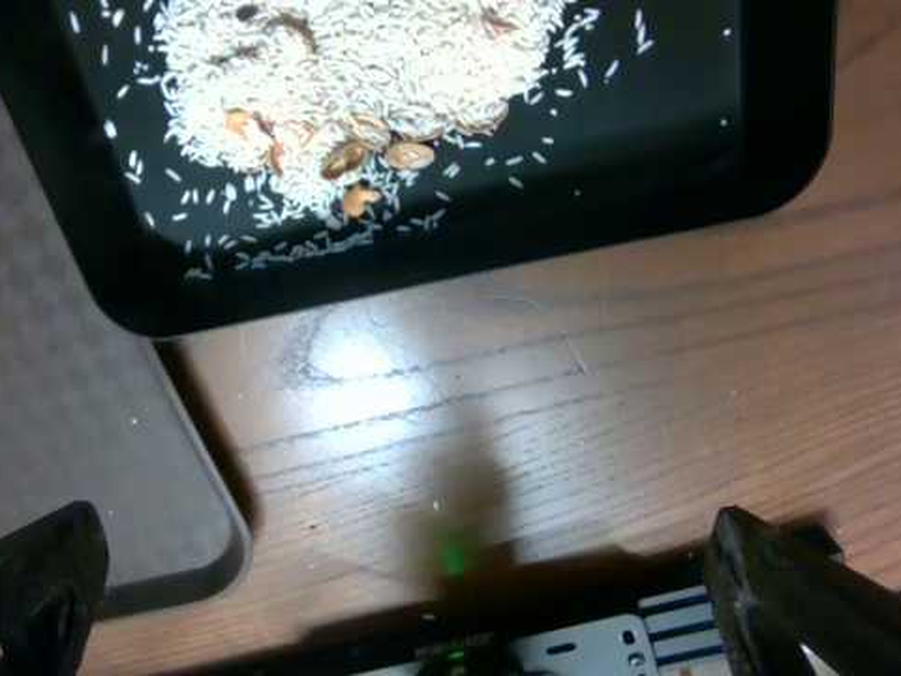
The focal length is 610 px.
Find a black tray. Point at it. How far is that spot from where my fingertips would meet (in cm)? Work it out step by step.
Where the fingertips would meet: at (396, 558), depth ≈ 9.5 cm
Black tray: at (779, 151), depth ≈ 22.4 cm
Forward = object depth - fingertip depth = 22.4 - 9.5 = 12.9 cm
Right of the fingertips ≈ 14.2 cm
Down from the fingertips ≈ -10.3 cm
Distance = √(forward² + right² + down²) = √(12.9² + 14.2² + (-10.3)²) = 21.8 cm
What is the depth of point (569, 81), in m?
0.232
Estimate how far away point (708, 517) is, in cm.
32.0
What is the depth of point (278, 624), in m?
0.365
